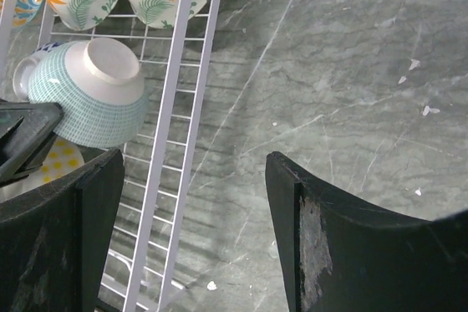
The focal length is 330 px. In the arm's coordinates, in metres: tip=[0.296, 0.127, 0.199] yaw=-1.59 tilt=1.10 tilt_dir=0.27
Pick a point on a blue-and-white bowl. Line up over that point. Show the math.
Blue-and-white bowl: at (94, 77)
Spot straight below the gripper: (301, 158)
Offset right in the picture ≈ -0.143 m
Offset up in the picture ≈ 0.068 m
Picture right, in the arm's axes = (cos(yaw), sin(yaw)) = (cos(-1.59), sin(-1.59)) = (-0.019, -1.000)
Picture up, in the arm's axes = (-sin(yaw), cos(yaw)) = (1.000, -0.019)
Move = offset right * picture right + offset up * picture up = -0.143 * (-0.019, -1.000) + 0.068 * (1.000, -0.019) = (0.071, 0.142) m
Target = tip + move = (0.296, 0.127) + (0.071, 0.142) = (0.367, 0.269) m
Length of the move = sqrt(0.071^2 + 0.142^2) = 0.159 m
Already lined up (within 0.02 m)? 0.159 >= 0.02, so no
